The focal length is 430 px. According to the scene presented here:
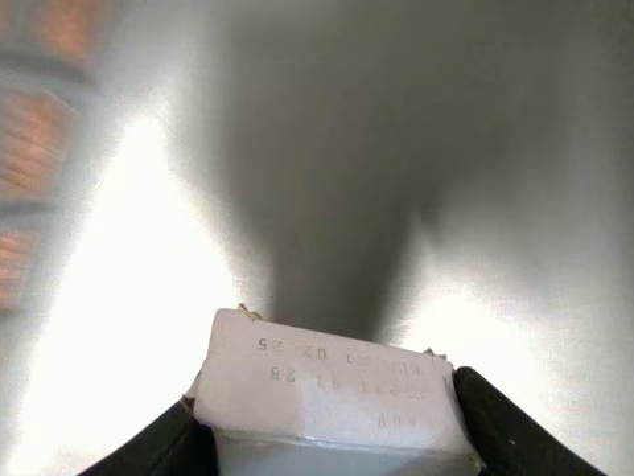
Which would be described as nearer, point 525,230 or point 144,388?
point 525,230

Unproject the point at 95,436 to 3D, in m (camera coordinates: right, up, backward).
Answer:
(-0.077, -0.070, -0.154)

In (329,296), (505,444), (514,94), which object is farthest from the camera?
(329,296)

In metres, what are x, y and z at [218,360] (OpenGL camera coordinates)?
(-0.018, -0.022, -0.080)

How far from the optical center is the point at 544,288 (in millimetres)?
121

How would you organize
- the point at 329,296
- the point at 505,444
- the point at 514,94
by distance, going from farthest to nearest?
the point at 329,296 > the point at 514,94 > the point at 505,444

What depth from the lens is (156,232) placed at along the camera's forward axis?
133 millimetres

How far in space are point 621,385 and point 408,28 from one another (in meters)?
0.123

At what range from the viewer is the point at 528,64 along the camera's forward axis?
4.22 inches

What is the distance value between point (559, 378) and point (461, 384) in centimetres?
6.5

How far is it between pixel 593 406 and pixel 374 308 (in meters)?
0.076

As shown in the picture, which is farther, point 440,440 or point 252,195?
point 252,195

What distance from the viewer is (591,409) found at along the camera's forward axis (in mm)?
129

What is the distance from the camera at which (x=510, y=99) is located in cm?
11.0

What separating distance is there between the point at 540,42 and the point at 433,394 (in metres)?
0.090

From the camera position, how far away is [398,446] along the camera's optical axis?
0.254 feet

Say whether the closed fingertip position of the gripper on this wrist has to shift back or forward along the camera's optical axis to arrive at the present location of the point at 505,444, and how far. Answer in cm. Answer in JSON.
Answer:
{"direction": "back", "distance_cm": 3.0}

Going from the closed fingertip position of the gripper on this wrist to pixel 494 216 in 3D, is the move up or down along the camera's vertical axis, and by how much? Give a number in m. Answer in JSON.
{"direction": "up", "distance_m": 0.040}

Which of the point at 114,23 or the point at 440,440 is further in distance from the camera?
the point at 114,23

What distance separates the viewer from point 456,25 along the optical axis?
10.7 centimetres

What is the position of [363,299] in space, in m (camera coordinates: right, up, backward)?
(0.014, -0.018, -0.129)

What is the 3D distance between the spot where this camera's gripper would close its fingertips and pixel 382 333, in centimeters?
3.9

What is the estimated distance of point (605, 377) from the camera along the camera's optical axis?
126 mm

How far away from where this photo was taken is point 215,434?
0.237 feet

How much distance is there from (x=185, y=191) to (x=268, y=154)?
0.028 m

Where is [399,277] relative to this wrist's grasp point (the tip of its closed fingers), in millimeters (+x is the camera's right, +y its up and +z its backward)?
(20, 22, -31)

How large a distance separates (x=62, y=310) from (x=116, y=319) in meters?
0.017
